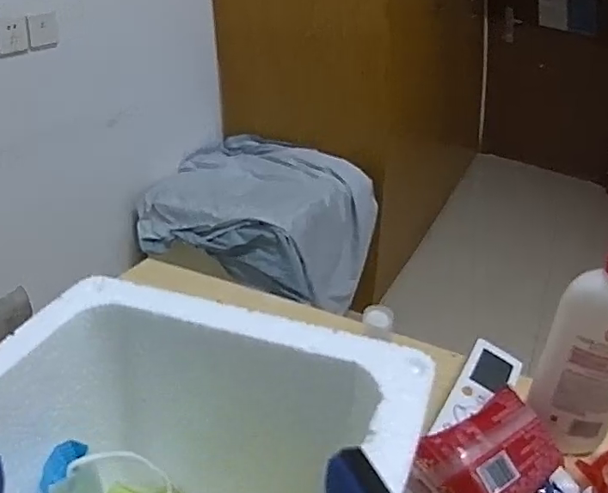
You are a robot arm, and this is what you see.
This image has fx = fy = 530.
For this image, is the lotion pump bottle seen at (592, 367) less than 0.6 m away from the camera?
yes
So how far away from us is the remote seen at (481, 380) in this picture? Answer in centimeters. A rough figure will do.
41 cm
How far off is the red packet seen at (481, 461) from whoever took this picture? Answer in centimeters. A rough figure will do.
29 cm
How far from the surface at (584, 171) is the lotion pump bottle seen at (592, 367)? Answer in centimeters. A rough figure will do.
383 cm
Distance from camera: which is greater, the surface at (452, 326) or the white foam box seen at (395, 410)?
the surface at (452, 326)
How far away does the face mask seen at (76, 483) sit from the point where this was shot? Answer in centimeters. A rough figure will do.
20 cm
